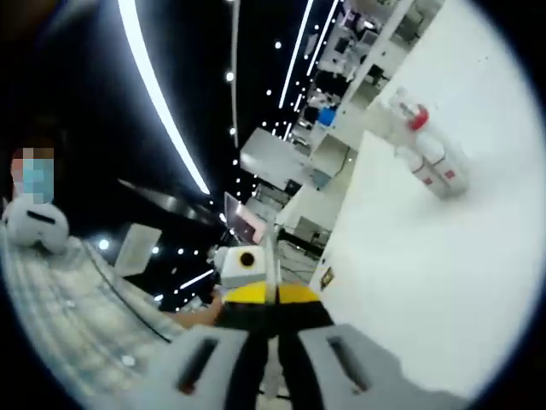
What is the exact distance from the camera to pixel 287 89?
16.053 feet

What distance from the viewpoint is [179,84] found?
76.64 inches

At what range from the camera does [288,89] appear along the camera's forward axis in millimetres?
4902

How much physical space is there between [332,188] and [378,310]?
3570 mm

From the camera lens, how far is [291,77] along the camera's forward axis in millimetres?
4699

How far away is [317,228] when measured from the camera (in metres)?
2.157

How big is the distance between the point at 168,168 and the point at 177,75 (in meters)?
1.663

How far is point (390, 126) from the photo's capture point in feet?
0.649

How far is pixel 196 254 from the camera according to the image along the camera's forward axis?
5.216 metres

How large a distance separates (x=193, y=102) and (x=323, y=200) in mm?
2617

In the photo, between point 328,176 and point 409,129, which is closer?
point 409,129

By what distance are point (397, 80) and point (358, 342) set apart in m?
0.968

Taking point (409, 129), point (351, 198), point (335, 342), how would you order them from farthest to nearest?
point (351, 198), point (409, 129), point (335, 342)

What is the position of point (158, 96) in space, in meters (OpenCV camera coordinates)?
(-1.200, -1.109, 1.328)

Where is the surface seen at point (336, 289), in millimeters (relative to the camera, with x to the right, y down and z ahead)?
(156, 214, 385)

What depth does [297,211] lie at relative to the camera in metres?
2.099

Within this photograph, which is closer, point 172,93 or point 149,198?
point 149,198
